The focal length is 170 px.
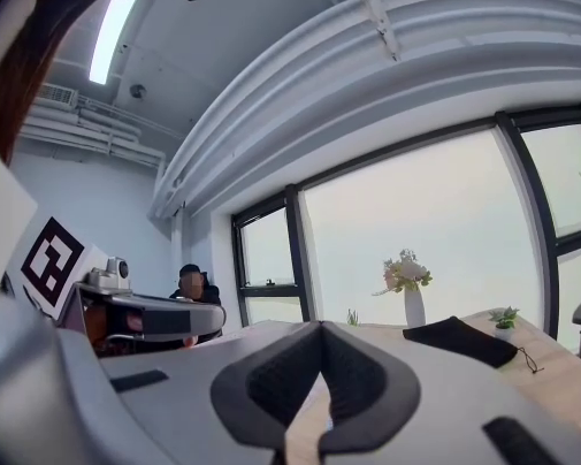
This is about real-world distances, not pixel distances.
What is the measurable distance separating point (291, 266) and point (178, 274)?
1585 millimetres

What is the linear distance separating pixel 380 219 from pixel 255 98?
1.120m

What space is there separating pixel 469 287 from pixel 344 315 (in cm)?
89.6

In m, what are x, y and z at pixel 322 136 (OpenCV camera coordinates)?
(0.192, -0.627, 1.034)

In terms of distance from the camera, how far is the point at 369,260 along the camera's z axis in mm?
1114

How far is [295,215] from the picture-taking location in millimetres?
1455

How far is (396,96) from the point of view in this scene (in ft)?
2.373

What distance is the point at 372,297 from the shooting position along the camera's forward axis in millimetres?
1079

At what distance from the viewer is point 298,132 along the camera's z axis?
3.830 ft

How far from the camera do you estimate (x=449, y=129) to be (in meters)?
0.730

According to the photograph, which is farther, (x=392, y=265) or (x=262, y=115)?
(x=262, y=115)

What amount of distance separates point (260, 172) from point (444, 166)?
53.56 inches

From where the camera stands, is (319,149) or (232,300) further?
(232,300)

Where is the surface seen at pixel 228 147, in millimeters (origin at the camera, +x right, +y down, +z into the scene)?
(-478, -627, 1233)

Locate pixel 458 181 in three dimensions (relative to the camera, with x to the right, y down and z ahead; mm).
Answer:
(1018, -333, 750)

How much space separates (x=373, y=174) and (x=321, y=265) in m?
0.816

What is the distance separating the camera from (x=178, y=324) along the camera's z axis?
0.130 m

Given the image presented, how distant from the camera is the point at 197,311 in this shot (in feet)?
0.472

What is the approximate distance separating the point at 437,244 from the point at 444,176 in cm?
44.5

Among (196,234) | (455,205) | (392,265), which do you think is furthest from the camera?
(196,234)

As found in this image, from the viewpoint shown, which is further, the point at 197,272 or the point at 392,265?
the point at 197,272

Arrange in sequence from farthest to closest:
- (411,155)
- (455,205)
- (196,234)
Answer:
1. (196,234)
2. (411,155)
3. (455,205)

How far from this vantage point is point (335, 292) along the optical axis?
4.196 feet
